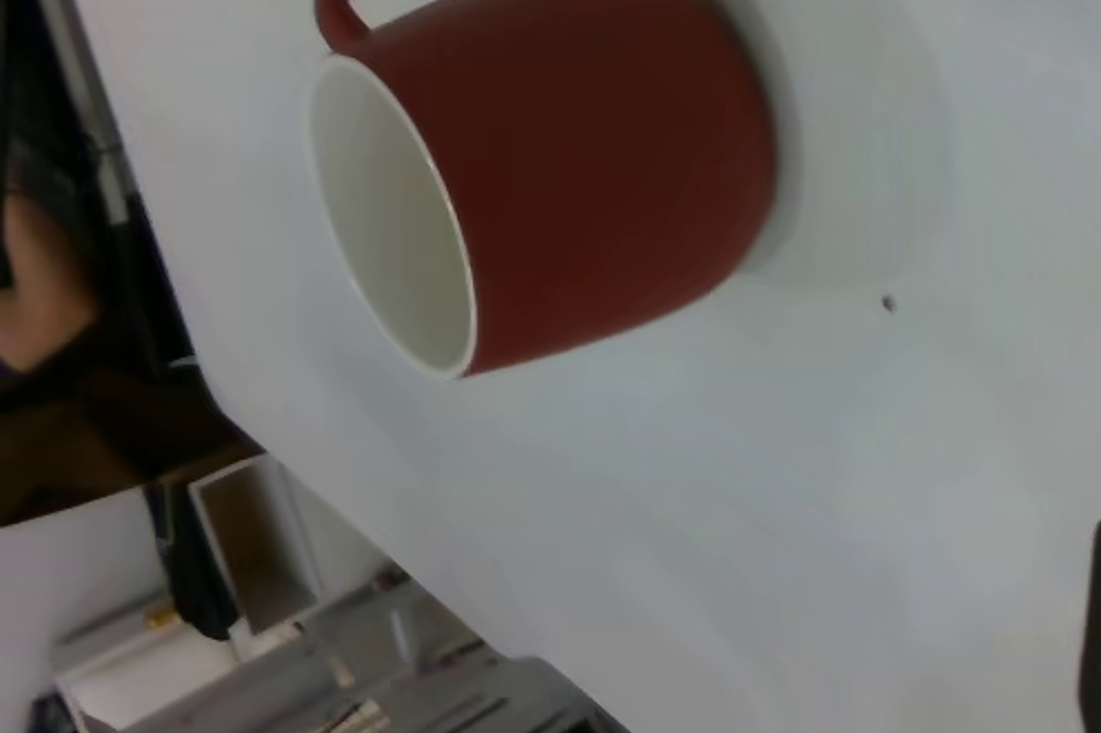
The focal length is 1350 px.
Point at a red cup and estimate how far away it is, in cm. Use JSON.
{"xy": [544, 147], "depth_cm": 28.8}
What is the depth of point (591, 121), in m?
0.294
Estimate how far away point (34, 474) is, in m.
1.999
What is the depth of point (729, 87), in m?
0.316
